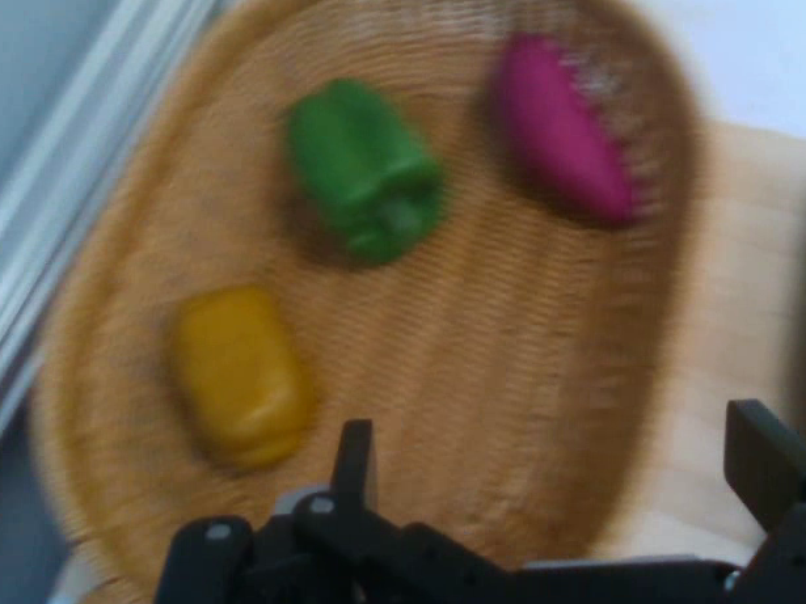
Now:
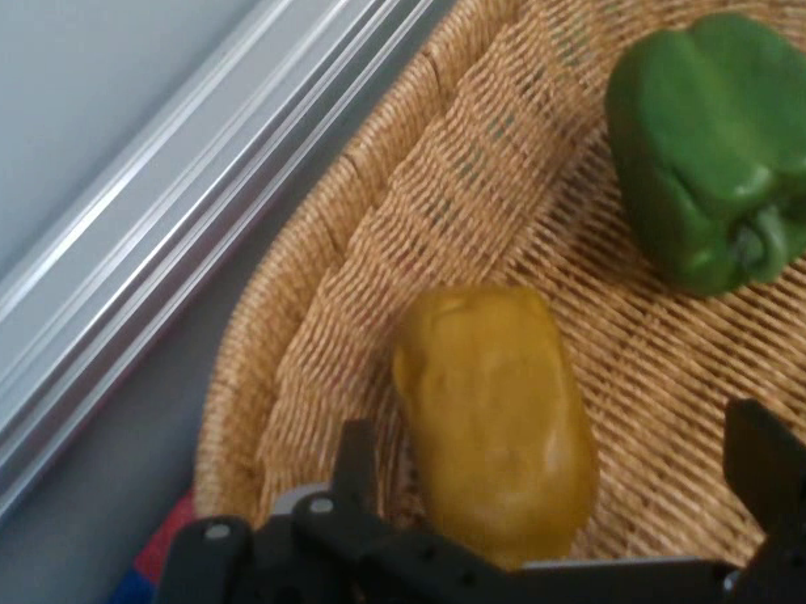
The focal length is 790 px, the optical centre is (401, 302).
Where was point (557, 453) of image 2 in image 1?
[271, 383]
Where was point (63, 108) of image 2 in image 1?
out of view
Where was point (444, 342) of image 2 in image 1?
[194, 330]
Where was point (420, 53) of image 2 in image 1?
[145, 141]
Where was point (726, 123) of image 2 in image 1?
[342, 154]
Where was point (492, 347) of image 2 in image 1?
[224, 326]
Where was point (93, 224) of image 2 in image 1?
out of view
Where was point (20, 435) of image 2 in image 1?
out of view
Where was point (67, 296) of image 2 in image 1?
out of view
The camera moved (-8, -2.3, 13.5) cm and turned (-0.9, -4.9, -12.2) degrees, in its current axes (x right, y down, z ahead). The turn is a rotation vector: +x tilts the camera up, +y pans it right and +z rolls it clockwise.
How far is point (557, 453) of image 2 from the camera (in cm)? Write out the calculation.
Match in image 1: (271, 383)
Lens distortion: small
Without the rotation = (271, 383) rotated by (0.9, 4.9, 12.2) degrees = (327, 348)
Disparity in x = 327 − 557 = -230 px
Pixels from centre = 327 − 401 = -74 px
Depth = (focal length × move right − pixels from centre × move ahead) ÷ disparity = (790 × (-8) − (-74) × 13.5) ÷ (-230) = (-6320 − (-999)) ÷ (-230) = -5321 ÷ (-230) = 23.1 cm
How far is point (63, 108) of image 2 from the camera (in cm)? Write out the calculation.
Match in image 1: out of view, so can't triangulate
Depth ≈ 33.0 cm
